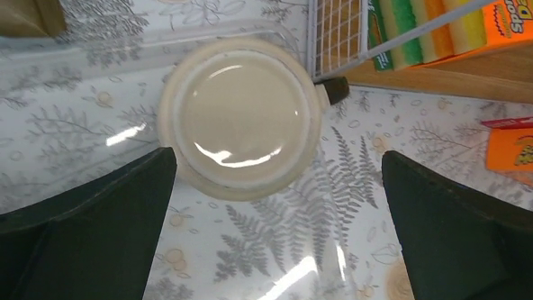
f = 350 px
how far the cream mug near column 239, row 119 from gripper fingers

35mm in a straight line.

